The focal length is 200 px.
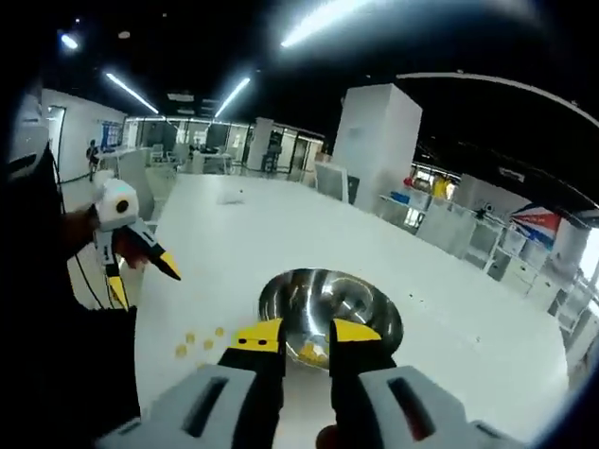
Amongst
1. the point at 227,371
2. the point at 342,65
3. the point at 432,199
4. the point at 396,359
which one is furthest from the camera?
the point at 342,65

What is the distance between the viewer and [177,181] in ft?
3.939

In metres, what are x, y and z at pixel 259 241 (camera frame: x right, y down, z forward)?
(-0.122, 0.052, 0.604)

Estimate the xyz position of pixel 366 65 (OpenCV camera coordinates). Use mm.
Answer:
(1011, -2494, 2253)

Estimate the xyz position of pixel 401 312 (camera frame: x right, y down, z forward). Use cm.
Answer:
(22.6, 19.7, 37.3)

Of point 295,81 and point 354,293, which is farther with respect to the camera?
point 295,81

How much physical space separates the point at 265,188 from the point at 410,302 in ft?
4.041

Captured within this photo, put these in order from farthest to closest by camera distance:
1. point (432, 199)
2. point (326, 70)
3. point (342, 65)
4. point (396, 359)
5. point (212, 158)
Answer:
point (212, 158)
point (326, 70)
point (342, 65)
point (432, 199)
point (396, 359)

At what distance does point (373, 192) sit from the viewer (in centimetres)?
288.2

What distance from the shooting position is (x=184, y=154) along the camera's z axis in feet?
18.821

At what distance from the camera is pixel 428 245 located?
873 mm

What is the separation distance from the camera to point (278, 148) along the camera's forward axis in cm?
648.0

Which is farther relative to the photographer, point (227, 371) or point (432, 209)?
point (432, 209)

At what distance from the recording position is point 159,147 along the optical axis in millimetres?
5246

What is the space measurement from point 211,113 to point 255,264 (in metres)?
7.082

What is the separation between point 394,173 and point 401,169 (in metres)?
0.241

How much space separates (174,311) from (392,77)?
11.964 ft

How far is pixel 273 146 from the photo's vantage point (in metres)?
6.498

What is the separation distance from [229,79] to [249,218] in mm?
4648

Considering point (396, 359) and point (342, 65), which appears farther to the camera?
point (342, 65)

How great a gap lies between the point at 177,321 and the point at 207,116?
7279 millimetres

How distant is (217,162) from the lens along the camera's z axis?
17.464ft

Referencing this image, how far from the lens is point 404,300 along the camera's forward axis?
419mm
